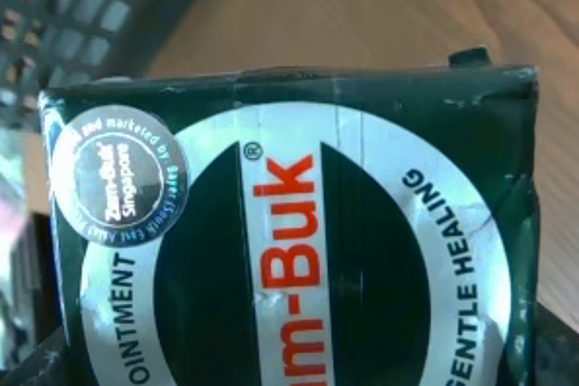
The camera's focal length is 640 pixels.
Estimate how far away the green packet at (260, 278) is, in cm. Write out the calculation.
Actual span ≈ 5.8 cm
Edge pixels: (62, 282), (535, 274)
Apparent span = √((535 − 62)² + (282 − 274)²) = 473 px
Depth = focal length × actual span / apparent span = 640 × 5.8 / 473 = 7.8 cm
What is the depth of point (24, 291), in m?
0.567
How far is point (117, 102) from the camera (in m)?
0.076
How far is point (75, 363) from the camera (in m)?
0.080
